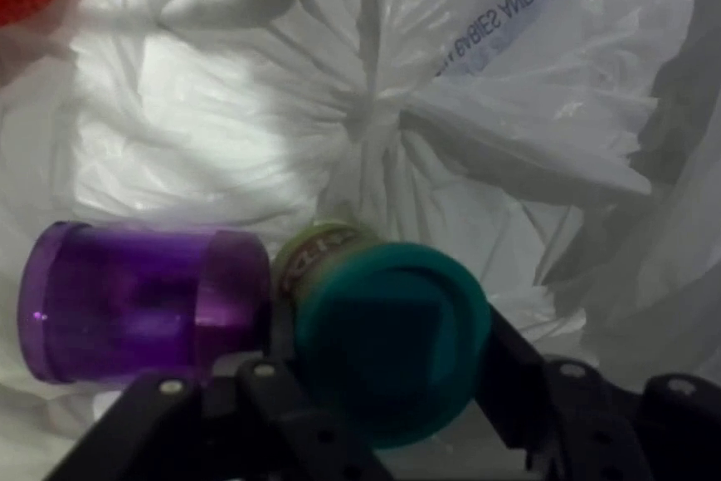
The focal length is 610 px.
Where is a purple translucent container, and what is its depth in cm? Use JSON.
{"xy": [143, 306], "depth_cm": 14.3}
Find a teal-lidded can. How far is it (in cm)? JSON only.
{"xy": [400, 309], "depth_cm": 14.3}
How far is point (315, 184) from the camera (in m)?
0.184
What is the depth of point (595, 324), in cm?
18.6
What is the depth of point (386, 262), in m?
0.138
